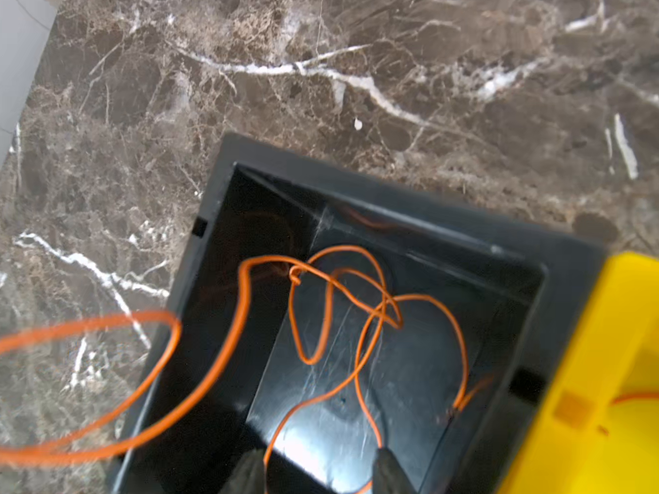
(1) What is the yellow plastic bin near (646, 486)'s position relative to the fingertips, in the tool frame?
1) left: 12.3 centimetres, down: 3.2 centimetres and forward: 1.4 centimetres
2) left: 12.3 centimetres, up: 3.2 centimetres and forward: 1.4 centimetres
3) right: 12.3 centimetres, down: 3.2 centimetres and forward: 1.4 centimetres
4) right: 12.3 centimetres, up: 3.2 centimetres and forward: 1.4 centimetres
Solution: 3
